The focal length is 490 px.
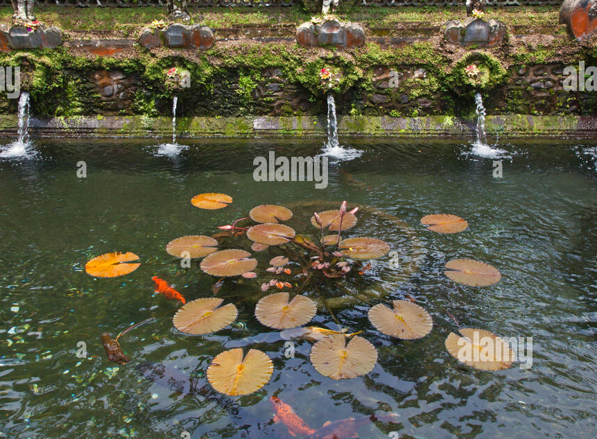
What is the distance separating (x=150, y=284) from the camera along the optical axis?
5.05m

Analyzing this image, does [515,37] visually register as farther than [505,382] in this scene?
Yes

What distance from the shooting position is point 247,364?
394 cm

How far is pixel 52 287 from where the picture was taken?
4.99 meters

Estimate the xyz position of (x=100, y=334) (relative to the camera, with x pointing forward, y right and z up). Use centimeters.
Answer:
(433, -173, -101)

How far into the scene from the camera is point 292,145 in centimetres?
938

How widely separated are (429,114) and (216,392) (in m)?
8.02

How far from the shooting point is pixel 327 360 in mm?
4001

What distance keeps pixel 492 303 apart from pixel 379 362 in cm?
147

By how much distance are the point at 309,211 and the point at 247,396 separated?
3080 millimetres

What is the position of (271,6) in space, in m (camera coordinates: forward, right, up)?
(11.78, -0.66, 5.17)

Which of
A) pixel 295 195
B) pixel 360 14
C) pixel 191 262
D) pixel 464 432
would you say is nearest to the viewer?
pixel 464 432

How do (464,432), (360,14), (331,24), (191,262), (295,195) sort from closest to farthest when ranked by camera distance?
1. (464,432)
2. (191,262)
3. (295,195)
4. (331,24)
5. (360,14)

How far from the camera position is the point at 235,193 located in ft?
23.6

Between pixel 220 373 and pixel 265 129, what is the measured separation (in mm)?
6848

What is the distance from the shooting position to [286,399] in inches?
145

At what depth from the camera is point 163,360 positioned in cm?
406

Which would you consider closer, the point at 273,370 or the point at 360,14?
the point at 273,370

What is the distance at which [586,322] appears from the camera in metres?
4.56

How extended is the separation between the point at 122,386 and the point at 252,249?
2.15 meters

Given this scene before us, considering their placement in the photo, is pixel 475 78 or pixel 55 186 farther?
pixel 475 78

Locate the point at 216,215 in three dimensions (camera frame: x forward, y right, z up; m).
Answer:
(6.50, -1.09, 0.06)

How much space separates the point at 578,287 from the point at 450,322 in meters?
1.59
